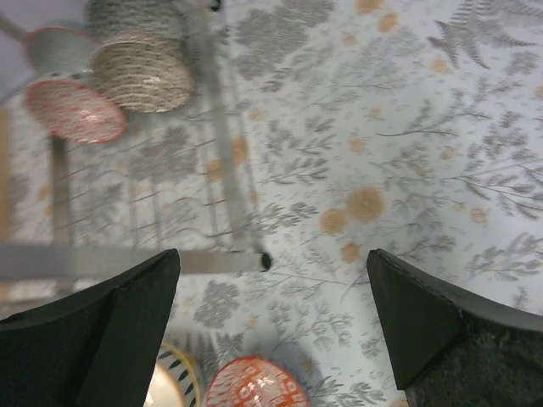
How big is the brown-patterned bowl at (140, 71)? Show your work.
Real span: about 10.9 cm
Opposite edges: (119, 33), (158, 111)
Span in pixels = sqrt((158 - 119)^2 + (111 - 33)^2) = 87 px
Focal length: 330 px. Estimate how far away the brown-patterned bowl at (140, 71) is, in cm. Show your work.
Distance = focal length * real span / span in pixels = 330 * 10.9 / 87 = 41.3 cm
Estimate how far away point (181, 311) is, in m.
0.44
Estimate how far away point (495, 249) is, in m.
0.31
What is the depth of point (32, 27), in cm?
59.2
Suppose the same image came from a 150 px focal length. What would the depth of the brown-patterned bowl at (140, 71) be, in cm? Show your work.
Distance = focal length * real span / span in pixels = 150 * 10.9 / 87 = 18.8 cm
